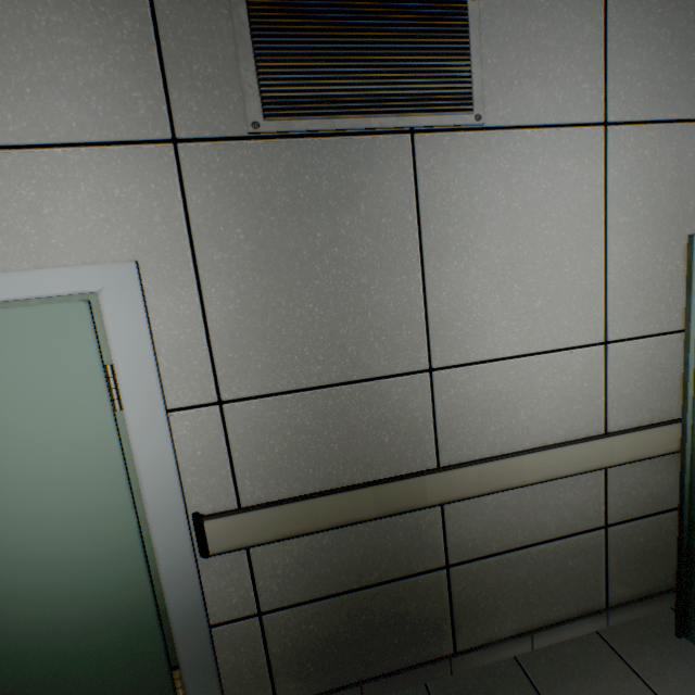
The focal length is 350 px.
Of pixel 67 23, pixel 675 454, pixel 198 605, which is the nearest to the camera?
pixel 67 23

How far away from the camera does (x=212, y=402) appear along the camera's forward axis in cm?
142

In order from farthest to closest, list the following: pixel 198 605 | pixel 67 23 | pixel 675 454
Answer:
1. pixel 675 454
2. pixel 198 605
3. pixel 67 23

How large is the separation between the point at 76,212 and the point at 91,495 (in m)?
1.08

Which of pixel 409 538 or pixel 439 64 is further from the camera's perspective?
pixel 409 538

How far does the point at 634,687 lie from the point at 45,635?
2.63 meters

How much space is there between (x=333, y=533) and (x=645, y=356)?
1.78m

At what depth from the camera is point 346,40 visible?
1.32m

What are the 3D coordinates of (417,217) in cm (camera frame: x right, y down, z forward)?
(30, -55, 147)

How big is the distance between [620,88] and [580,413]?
150 cm

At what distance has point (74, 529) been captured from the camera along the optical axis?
54.2 inches

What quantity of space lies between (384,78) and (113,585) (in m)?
2.32

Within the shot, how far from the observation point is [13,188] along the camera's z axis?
3.96 feet

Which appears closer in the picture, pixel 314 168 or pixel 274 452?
pixel 314 168

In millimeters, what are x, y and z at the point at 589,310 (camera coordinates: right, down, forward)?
(1166, -181, 1677)

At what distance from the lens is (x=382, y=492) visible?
1.55 meters

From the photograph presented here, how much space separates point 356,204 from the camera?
1420mm

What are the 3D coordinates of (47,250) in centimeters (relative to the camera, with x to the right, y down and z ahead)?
(-108, -35, 125)

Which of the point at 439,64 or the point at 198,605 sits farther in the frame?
the point at 198,605

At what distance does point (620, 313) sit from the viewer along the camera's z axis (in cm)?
171

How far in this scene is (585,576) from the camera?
6.20 feet

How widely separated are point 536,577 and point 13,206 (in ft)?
9.25

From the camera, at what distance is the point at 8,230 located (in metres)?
1.22
